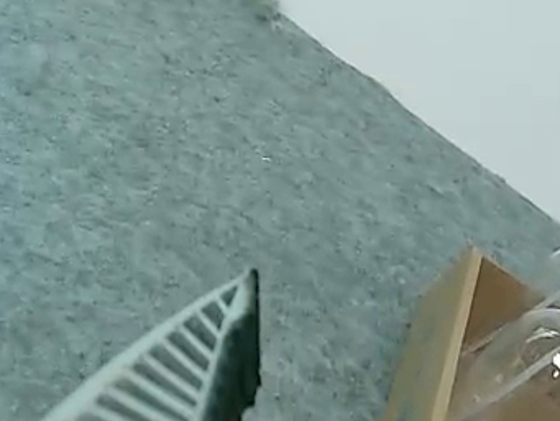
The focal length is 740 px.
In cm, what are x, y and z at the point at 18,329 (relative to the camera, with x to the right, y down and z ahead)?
(-8.8, 4.0, 26.4)

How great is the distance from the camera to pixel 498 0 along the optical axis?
46.0 cm

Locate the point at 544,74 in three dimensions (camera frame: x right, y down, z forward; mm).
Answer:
(171, -88, 466)

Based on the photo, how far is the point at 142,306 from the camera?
11.43 inches

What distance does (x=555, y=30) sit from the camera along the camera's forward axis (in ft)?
1.478

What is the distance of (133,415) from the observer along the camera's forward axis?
3.81 inches

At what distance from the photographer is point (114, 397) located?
3.90 inches

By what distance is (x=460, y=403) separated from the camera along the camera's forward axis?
1.049 feet

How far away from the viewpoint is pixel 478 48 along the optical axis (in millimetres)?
480

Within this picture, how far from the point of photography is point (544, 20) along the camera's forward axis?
17.77 inches

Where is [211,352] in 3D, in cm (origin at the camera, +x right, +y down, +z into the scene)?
(-1.0, 2.1, 11.0)

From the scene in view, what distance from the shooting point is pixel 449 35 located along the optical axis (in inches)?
19.09

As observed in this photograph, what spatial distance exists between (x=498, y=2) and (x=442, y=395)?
282 millimetres

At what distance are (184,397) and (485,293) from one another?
0.847 feet
